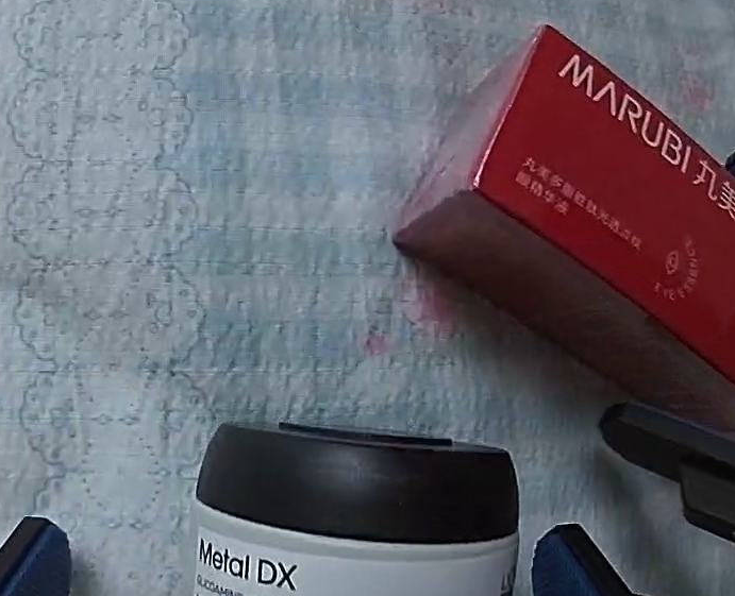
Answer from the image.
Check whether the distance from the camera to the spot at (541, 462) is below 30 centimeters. Yes.
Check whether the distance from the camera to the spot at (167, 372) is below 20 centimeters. Yes.
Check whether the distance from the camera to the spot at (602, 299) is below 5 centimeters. No.
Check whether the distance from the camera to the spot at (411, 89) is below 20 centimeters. Yes.
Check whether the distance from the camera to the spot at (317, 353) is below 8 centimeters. No.
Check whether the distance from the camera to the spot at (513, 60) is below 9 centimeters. No.
